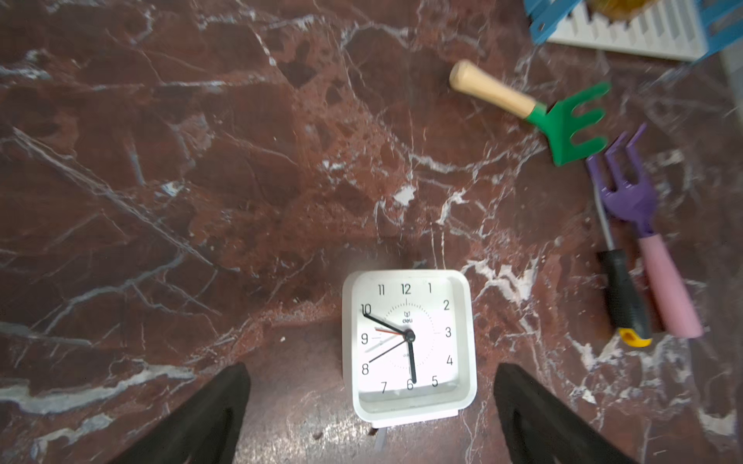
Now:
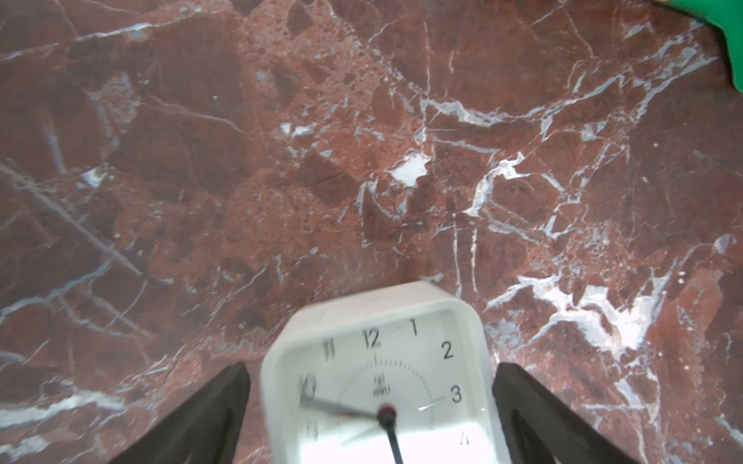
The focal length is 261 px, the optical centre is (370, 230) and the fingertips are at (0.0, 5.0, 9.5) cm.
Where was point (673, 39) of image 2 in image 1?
[528, 136]
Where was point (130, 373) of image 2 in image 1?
[201, 345]
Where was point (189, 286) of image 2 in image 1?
[253, 272]
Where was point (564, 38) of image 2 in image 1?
[480, 129]
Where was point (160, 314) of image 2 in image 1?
[228, 295]
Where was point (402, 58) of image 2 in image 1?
[397, 128]
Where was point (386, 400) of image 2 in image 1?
[409, 326]
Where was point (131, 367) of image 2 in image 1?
[202, 340]
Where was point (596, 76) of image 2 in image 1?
[496, 150]
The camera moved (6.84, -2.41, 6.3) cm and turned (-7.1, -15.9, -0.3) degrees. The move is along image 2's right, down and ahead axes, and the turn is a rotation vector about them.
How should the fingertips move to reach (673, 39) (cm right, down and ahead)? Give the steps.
Match in image 1: (528, 136)
Lens distortion: small
With the camera's turn undone = (528, 136) rotated by (7.1, 15.9, 0.3) degrees = (668, 67)
Disparity in y = 67 − 39 = 28 px
Pixels from centre = 67 − 230 = -163 px
Depth = (focal length × move down − pixels from centre × move ahead) ÷ disparity = (261 × (-2.41) − (-163) × 6.3) ÷ 28 = (-629.01 − (-1026.9)) ÷ 28 = 397.89 ÷ 28 = 14.2 cm
Right of the camera ≈ 16.5 cm
Down from the camera ≈ -9.7 cm
Offset = (right, down, depth) − fingertips = (16.5, -9.7, 14.2) − (0.0, 5.0, 9.5) = (16.5, -14.7, 4.7) cm
Between the fingers? no
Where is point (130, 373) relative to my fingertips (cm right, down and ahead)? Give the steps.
Match in image 1: (201, 345)
Lens distortion: small
With the camera's turn undone = (201, 345) rotated by (7.1, 15.9, 0.3) degrees = (294, 296)
Disparity in x = 294 − 130 = 164 px
Pixels from centre = 294 − 370 = -76 px
Depth = (focal length × move right − pixels from centre × move ahead) ÷ disparity = (261 × 6.84 − (-76) × 6.3) ÷ 164 = (1785.24 − (-478.8)) ÷ 164 = 2264.04 ÷ 164 = 13.8 cm
Right of the camera ≈ -12.7 cm
Down from the camera ≈ 7.1 cm
Offset = (right, down, depth) − fingertips = (-12.7, 7.1, 13.8) − (0.0, 5.0, 9.5) = (-12.7, 2.1, 4.3) cm
Between the fingers? no
